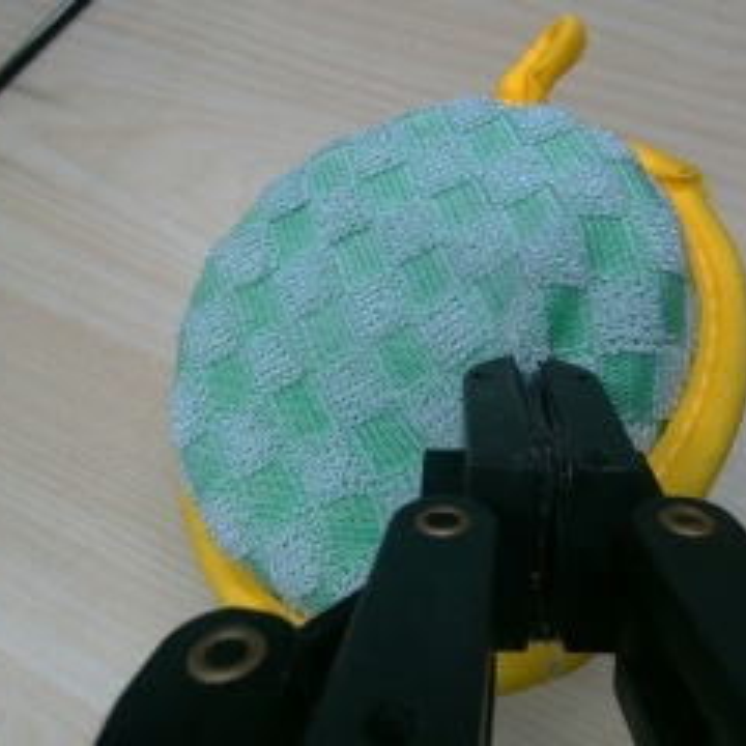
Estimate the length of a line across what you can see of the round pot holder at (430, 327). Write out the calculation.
True size ≈ 12.8 cm
Edges: (173, 403), (721, 227)
Size in pixels = √((721 - 173)² + (403 - 227)²) = 576 px
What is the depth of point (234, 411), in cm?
13.0
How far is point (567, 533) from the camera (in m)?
0.076
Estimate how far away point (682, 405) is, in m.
0.128
